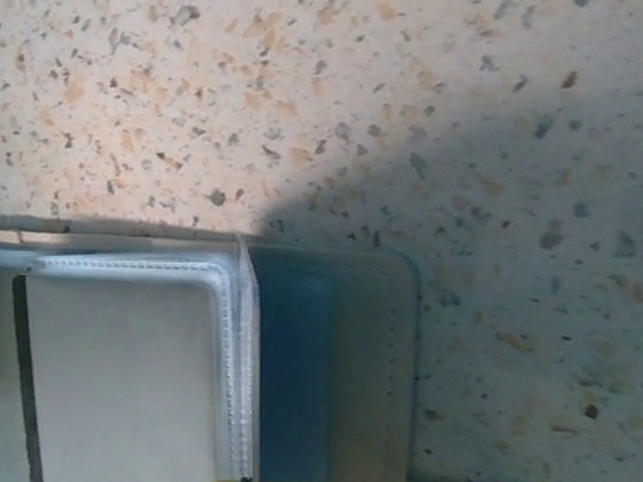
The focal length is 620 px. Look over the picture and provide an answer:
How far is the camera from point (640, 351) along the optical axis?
94 mm

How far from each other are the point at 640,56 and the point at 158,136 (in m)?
0.088

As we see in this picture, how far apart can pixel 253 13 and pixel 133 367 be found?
0.254 feet

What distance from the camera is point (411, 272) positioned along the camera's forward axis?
0.356 feet

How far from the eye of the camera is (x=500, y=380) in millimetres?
103

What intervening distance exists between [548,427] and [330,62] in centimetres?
7.1

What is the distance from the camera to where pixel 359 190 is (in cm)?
11.2

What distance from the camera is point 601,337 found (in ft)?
0.316

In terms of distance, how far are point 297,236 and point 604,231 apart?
0.051 meters

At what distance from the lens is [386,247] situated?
0.111 meters

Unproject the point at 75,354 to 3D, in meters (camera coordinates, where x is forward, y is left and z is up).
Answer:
(0.140, 0.059, -0.027)

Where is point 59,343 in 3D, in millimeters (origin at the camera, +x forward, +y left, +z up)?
(143, 64, -25)

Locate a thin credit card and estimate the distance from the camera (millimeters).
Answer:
(127,384), 134 millimeters

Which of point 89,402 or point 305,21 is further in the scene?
point 89,402

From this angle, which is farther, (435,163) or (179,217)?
(179,217)

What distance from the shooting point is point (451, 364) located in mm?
107

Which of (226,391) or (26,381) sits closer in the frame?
(226,391)

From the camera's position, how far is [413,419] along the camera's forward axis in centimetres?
11.2
